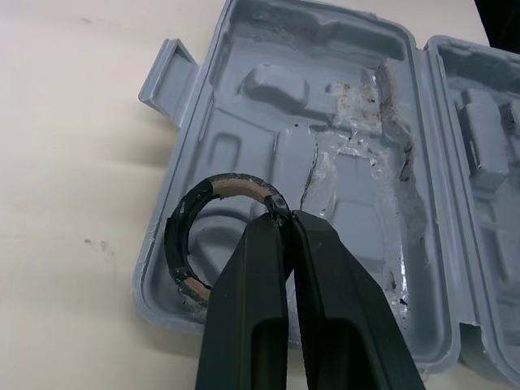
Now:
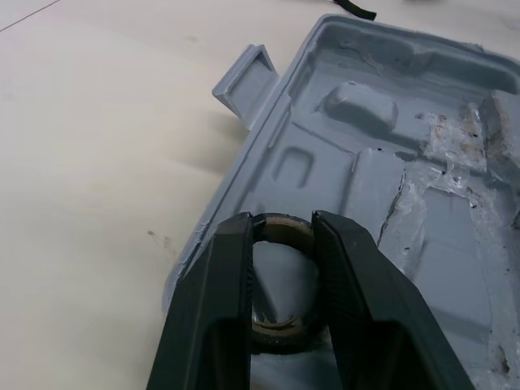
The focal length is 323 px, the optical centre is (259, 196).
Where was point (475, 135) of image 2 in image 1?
[373, 100]
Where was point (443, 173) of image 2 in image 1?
[349, 139]
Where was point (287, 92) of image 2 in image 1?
[208, 81]
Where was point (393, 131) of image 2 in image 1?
[306, 107]
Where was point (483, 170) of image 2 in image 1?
[379, 132]
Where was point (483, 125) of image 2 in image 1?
[379, 90]
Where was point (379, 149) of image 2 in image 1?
[296, 125]
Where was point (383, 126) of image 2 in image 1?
[297, 104]
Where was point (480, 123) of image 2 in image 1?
[377, 89]
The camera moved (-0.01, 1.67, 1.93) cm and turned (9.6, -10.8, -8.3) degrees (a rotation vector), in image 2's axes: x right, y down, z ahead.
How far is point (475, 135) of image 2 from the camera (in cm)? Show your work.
In image 1: (373, 100)
Lens distortion: small
With the camera's turn undone = (373, 100) rotated by (-9.6, 10.8, 8.3) degrees = (452, 173)
Shift in y = 173 - 135 = 38 px
Pixels from centre = 173 - 196 = -23 px
Depth = (focal length * move down - pixels from centre * move ahead) / shift = (323 * 1.67 - (-23) * 1.93) / 38 = (539.41 - (-44.39)) / 38 = 583.8 / 38 = 15.4 cm
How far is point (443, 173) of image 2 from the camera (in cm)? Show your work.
In image 1: (349, 139)
Lens distortion: small
With the camera's turn undone = (349, 139) rotated by (-9.6, 10.8, 8.3) degrees = (421, 210)
Shift in y = 210 - 173 = 37 px
Pixels from centre = 210 - 196 = 14 px
Depth = (focal length * move down - pixels from centre * move ahead) / shift = (323 * 1.67 - 14 * 1.93) / 37 = (539.41 - 27.02) / 37 = 512.39 / 37 = 13.8 cm
